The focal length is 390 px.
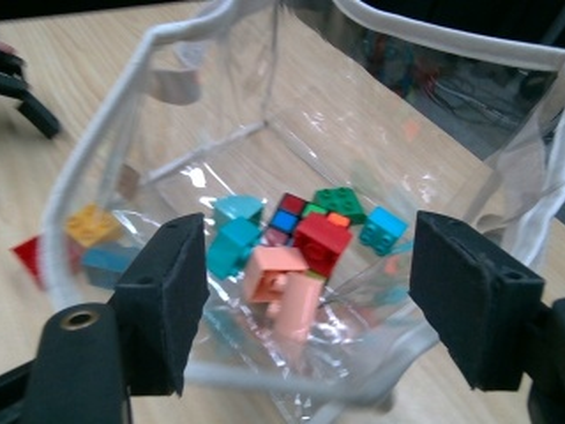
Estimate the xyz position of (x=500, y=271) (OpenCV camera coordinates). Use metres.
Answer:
(0.039, 0.011, 0.070)

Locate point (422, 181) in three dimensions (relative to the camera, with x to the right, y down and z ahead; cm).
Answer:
(15.4, -3.4, 42.3)

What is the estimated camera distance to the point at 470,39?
189 mm

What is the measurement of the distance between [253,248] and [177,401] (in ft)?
0.359

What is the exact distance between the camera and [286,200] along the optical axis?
11.45 inches

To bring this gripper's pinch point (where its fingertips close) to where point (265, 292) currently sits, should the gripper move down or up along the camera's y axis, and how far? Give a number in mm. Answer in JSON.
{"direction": "down", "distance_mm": 44}

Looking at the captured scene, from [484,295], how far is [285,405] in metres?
0.218

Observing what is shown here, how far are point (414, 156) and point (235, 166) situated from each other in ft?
0.683

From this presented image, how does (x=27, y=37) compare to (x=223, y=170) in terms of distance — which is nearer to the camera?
(x=223, y=170)

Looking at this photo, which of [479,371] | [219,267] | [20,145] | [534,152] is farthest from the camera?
[20,145]

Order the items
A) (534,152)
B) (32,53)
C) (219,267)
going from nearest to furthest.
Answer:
(534,152) → (219,267) → (32,53)

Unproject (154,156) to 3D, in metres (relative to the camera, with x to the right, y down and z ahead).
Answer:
(-0.122, -0.053, 0.364)

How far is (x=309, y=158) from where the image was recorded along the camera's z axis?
411 mm

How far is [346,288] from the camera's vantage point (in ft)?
1.034

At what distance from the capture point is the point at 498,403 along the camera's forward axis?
0.281 m

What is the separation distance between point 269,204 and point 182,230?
273mm

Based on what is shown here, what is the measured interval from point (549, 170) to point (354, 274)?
19.2cm

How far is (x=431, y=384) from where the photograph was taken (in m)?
0.282

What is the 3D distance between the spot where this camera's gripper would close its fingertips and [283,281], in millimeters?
124

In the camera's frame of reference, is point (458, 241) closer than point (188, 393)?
Yes

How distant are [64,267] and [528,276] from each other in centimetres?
13.8

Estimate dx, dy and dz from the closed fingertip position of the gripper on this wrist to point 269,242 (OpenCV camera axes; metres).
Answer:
(-0.017, 0.015, 0.153)

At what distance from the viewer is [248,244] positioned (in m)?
0.247

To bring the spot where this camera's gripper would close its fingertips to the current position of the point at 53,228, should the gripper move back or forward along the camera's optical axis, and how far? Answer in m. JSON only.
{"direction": "forward", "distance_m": 0.023}

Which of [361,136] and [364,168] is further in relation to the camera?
[361,136]

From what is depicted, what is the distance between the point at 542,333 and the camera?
6.7 centimetres

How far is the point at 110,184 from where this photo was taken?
1.007 ft
